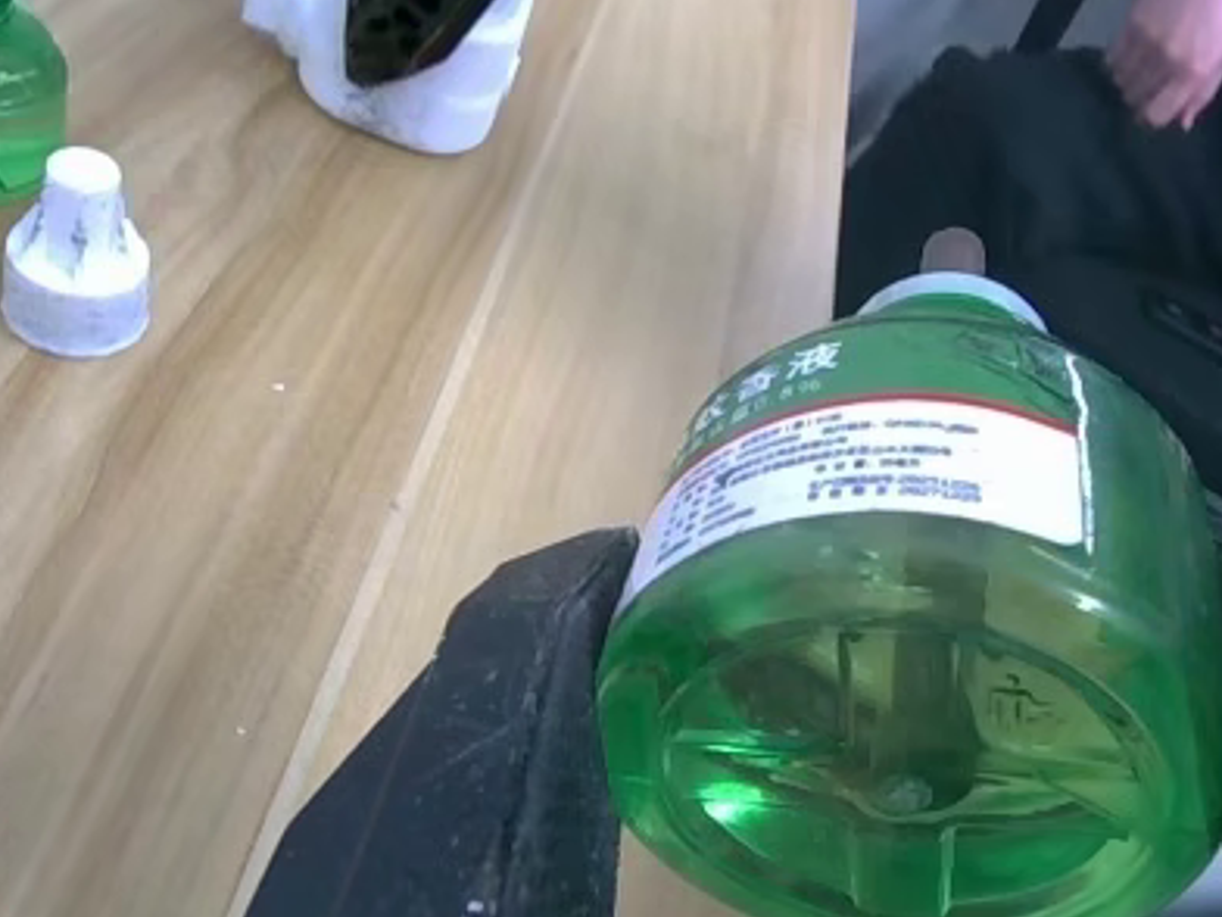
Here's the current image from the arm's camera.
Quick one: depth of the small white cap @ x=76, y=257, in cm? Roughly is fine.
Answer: Roughly 25 cm
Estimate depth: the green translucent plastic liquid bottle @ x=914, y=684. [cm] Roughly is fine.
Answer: Roughly 8 cm
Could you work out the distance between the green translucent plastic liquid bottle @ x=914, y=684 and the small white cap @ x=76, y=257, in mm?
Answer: Roughly 236 mm
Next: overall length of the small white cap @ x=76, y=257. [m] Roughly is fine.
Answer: Roughly 0.04 m
